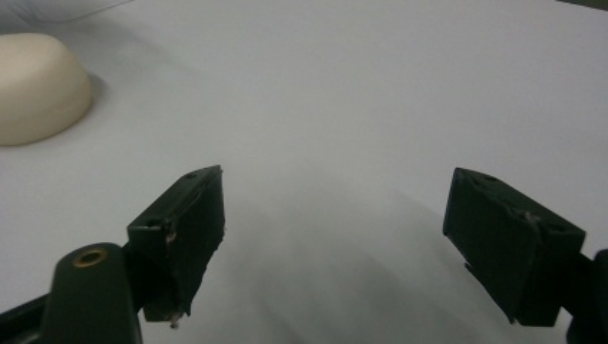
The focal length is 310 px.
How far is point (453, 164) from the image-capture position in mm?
177

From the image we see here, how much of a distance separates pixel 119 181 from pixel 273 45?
16.3 centimetres

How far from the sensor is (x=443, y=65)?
0.245 meters

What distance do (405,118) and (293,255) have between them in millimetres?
119

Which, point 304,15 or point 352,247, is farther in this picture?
point 304,15

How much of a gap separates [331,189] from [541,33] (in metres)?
0.271

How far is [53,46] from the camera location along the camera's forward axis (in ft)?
0.554

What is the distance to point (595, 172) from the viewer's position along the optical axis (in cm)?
17.4

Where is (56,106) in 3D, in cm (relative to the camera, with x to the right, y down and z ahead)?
(-13.9, -3.7, 17.5)

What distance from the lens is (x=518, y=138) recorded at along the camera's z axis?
191 millimetres

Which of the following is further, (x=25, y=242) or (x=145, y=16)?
(x=145, y=16)

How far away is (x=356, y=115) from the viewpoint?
203 millimetres

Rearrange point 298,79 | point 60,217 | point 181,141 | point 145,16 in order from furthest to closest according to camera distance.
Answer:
point 145,16, point 298,79, point 181,141, point 60,217

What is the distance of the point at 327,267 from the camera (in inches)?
5.38

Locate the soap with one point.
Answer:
(36, 86)

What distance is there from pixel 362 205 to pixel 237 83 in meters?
0.127

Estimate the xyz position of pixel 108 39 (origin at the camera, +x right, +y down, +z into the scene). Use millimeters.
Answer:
(-163, -112, 259)

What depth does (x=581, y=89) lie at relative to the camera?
0.225 m
